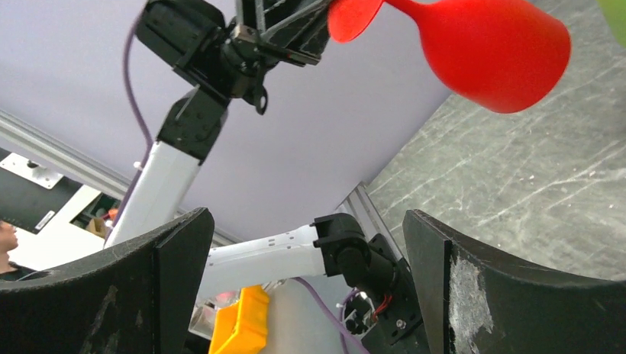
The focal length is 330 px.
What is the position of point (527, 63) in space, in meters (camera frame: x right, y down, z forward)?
(0.151, -0.080, 0.228)

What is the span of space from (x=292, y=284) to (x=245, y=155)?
320 millimetres

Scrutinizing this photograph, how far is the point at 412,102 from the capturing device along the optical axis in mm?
714

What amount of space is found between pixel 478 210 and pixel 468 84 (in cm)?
28.0

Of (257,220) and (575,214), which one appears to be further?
(257,220)

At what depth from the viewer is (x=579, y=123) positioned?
414 millimetres

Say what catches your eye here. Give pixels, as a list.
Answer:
- red glass (488, 48)

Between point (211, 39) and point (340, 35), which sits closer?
point (340, 35)

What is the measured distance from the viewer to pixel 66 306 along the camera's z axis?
65mm

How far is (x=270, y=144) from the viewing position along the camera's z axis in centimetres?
72.0

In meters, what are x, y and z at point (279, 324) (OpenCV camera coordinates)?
(-0.074, 0.324, 0.726)

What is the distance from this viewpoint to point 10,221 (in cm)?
75.3

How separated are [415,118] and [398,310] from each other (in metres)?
0.422

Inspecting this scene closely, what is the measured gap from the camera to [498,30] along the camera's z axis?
0.218m

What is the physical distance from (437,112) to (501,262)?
26.34 inches

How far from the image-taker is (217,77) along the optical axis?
1.174 feet

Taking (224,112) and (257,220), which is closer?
(224,112)

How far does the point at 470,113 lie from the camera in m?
0.606
